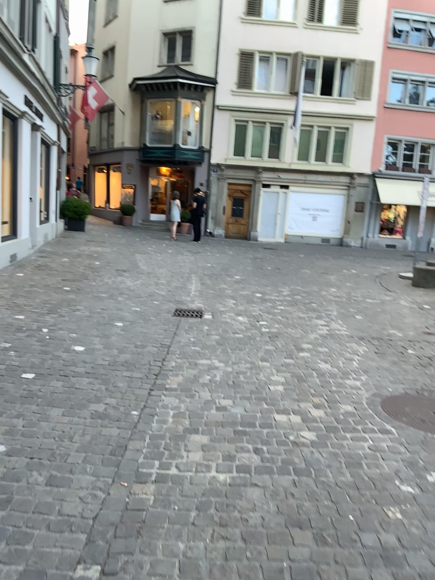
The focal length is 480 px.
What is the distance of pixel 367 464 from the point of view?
262 centimetres

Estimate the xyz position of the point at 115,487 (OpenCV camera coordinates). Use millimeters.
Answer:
(-473, 952, 2264)

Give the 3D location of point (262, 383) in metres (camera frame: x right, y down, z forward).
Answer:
(0.36, 0.77, 3.75)

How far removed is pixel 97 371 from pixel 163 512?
5.81ft

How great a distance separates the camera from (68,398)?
318cm

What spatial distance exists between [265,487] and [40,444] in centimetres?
121

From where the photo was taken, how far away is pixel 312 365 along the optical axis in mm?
4223

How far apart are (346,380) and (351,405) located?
493mm

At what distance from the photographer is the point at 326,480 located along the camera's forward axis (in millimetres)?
2436

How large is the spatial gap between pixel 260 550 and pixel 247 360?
2.40m

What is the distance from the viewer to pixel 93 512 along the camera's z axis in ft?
6.82

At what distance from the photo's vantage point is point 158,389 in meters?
3.48

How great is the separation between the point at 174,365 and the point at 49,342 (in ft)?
3.79

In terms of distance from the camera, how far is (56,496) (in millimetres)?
2162

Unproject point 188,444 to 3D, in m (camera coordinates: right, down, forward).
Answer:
(-0.16, 0.90, 2.73)

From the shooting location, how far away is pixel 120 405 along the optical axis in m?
3.15

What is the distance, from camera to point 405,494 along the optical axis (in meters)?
2.35
